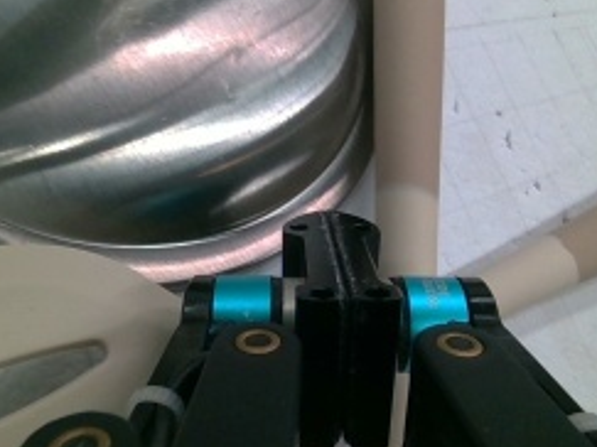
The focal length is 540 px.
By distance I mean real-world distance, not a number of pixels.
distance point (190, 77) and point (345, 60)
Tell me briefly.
About 1.8 in, straight-line.
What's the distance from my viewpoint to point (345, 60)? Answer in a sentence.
It's roughly 5.8 in from the lens.
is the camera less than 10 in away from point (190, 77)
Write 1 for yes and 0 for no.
1
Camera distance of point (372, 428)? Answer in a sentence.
The depth is 3.1 in.
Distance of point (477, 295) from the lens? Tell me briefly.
3.3 in, roughly.
